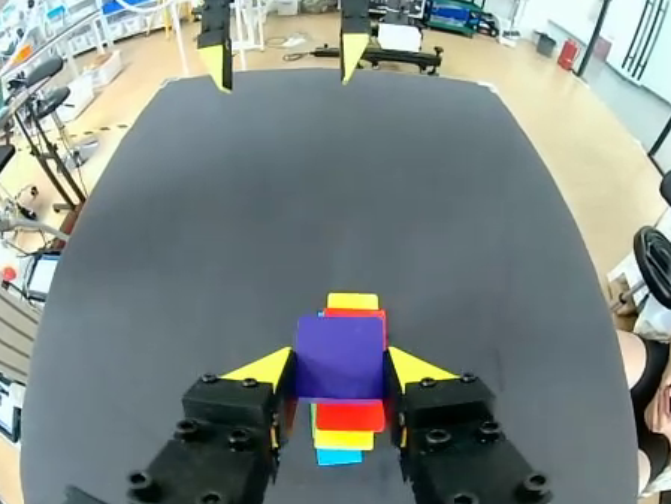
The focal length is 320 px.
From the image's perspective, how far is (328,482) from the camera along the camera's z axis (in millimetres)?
195

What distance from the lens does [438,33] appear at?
9.020 feet

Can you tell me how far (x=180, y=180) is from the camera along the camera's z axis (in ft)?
1.175

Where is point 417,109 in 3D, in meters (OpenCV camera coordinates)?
(0.129, -0.226, 0.455)

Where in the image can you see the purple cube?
[338, 358]

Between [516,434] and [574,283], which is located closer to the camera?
[516,434]

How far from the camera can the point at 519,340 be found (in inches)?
10.12

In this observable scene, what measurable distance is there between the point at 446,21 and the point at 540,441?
12.927 feet

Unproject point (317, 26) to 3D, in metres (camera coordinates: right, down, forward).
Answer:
(-0.217, -2.334, 2.671)

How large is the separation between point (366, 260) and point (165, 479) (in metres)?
0.267

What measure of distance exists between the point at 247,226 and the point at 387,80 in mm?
388

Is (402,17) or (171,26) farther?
(171,26)

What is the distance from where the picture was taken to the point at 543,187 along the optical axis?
0.374 m

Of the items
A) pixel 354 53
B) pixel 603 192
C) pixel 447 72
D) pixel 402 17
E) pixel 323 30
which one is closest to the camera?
pixel 354 53

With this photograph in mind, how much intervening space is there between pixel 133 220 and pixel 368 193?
283 millimetres

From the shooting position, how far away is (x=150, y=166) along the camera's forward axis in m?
0.373

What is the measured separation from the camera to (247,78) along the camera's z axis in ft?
1.646

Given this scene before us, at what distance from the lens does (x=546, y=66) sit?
8.563 ft
